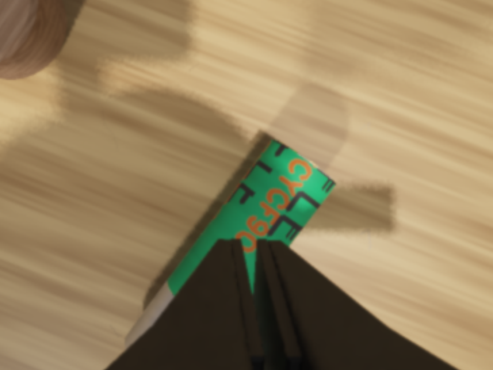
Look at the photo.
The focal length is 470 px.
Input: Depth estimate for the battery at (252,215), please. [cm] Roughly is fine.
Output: 12 cm
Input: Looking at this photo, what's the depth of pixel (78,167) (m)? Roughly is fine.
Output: 0.14 m
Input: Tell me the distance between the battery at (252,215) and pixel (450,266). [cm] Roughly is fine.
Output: 7 cm
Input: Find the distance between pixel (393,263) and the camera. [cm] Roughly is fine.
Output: 15 cm
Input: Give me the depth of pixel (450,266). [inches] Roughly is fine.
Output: 6 in
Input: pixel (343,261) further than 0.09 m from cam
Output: Yes
